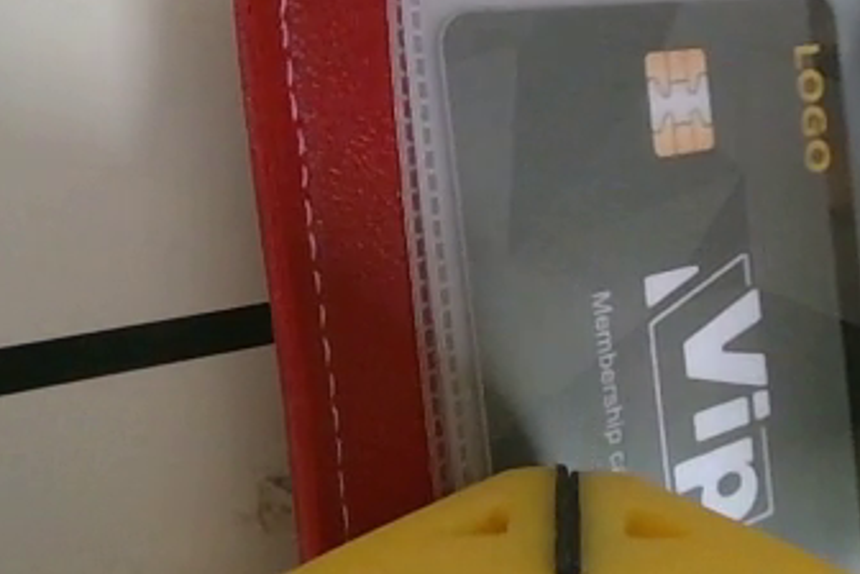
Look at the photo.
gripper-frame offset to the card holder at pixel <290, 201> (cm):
left by 2.4; up by 3.0; forward by 0.8
